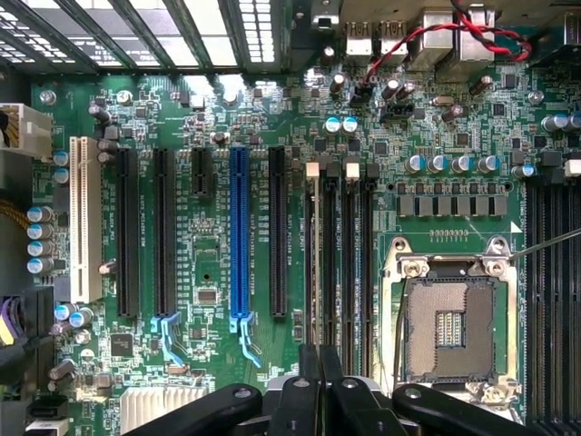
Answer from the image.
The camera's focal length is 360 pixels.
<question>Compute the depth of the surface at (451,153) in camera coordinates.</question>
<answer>0.199 m.</answer>
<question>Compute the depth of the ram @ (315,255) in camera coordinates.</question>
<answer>0.190 m.</answer>
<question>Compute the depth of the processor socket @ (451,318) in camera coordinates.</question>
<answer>0.198 m.</answer>
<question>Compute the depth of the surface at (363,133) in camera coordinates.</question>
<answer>0.199 m.</answer>
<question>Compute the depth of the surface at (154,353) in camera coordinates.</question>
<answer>0.197 m.</answer>
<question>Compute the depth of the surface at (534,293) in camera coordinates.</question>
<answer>0.199 m.</answer>
